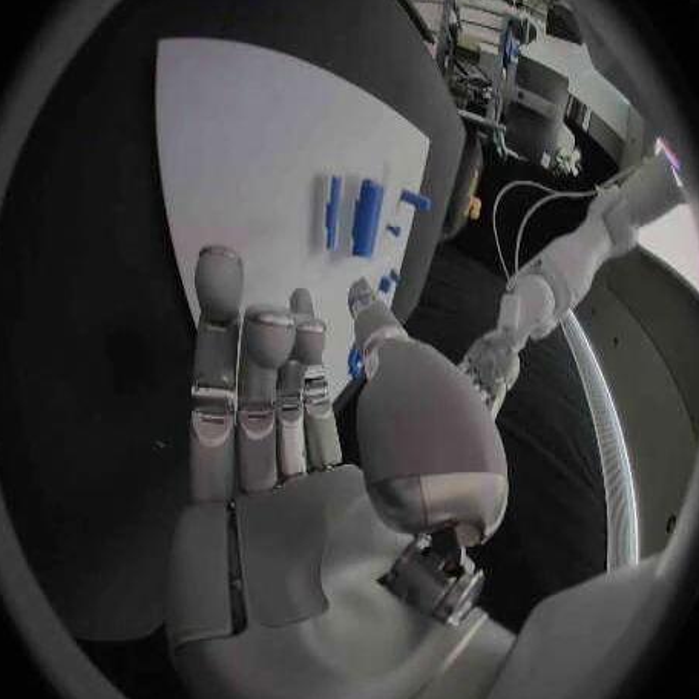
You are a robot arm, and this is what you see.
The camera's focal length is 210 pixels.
camera proximity point (272,252) vs point (181,265): Point (181,265).
nearer the camera, point (419,261) or point (316,215): Point (316,215).
point (193,330) to point (431,327) straight line: 56 in.
point (193,330) z-depth: 4 in.
point (316,215) distance from point (419,261): 19 in.
less depth (point (287,215) vs point (431,327)): Point (287,215).
